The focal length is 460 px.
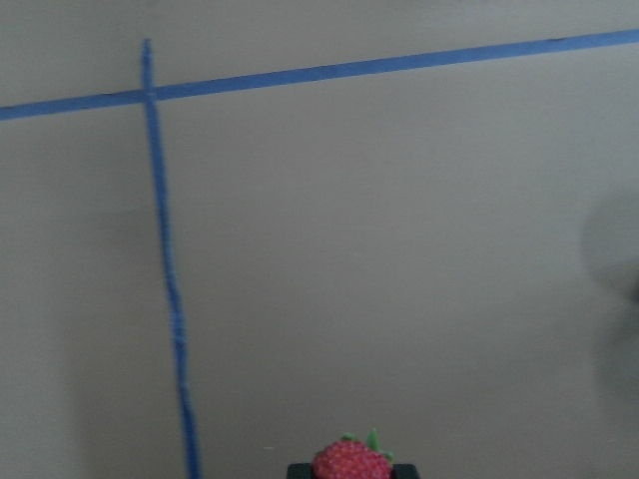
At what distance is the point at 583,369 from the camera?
0.36m

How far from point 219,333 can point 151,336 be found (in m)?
0.05

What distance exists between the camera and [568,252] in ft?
1.16

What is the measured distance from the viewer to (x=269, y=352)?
13.69 inches

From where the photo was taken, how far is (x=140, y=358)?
0.34 m

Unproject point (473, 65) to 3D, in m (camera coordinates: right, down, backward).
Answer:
(0.114, -0.131, -0.345)

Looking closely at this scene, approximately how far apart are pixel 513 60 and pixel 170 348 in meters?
0.33

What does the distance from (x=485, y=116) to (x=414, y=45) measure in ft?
0.24

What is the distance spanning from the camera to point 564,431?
358 millimetres

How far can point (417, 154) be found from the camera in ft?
1.13

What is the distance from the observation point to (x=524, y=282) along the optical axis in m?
0.35

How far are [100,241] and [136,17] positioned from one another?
0.17 meters

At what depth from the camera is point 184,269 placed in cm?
34.3

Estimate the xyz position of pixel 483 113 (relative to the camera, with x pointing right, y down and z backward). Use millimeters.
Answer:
(122, -96, -346)

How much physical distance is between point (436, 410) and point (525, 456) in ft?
0.26

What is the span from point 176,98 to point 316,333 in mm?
201

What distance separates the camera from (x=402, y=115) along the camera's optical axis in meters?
0.34

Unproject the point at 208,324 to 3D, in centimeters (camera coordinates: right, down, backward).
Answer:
(-8.3, 6.2, -34.5)
